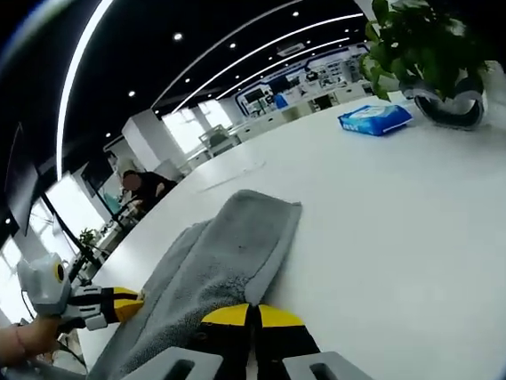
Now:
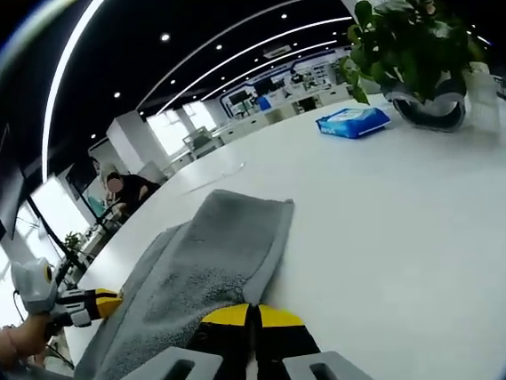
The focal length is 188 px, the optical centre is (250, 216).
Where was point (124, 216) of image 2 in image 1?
[141, 213]
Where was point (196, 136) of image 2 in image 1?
[212, 134]
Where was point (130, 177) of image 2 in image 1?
[146, 174]
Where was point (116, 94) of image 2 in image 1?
[131, 93]
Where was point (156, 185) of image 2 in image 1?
[173, 182]
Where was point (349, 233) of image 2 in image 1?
[379, 232]
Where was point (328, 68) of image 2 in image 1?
[343, 66]
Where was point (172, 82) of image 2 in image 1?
[187, 80]
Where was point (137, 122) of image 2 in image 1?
[152, 120]
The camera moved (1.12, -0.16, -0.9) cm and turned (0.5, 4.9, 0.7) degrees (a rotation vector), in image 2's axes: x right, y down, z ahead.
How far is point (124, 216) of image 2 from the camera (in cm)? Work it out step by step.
In image 1: (141, 213)
Lens distortion: too large to triangulate
Depth ≈ 182.7 cm
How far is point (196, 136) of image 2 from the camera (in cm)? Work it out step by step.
In image 1: (212, 134)
Lens distortion: too large to triangulate
Depth ≈ 258.5 cm
